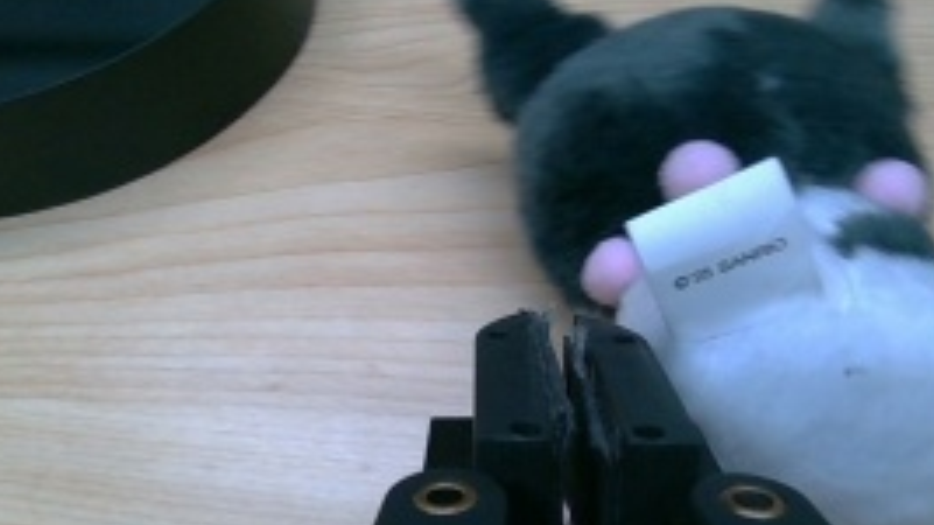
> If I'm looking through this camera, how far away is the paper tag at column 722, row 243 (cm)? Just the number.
8
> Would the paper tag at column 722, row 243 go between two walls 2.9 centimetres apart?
yep
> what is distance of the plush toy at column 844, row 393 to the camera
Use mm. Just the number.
76
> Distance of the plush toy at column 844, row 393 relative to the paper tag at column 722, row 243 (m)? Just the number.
0.02
